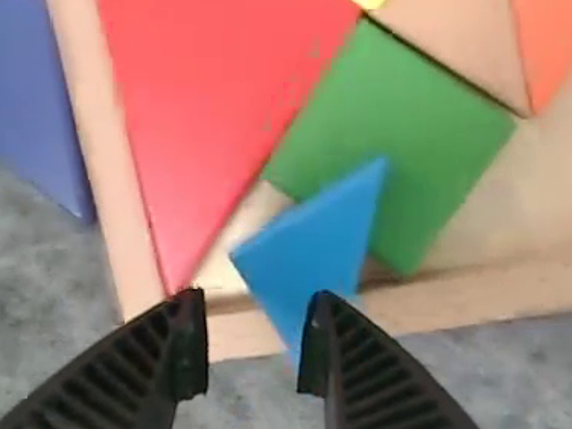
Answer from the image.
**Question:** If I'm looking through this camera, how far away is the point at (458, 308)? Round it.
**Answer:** about 15 centimetres

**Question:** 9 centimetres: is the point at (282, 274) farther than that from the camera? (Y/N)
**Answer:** Y

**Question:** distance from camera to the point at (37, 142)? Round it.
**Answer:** about 14 centimetres

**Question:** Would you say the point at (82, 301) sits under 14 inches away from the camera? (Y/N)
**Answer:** Y

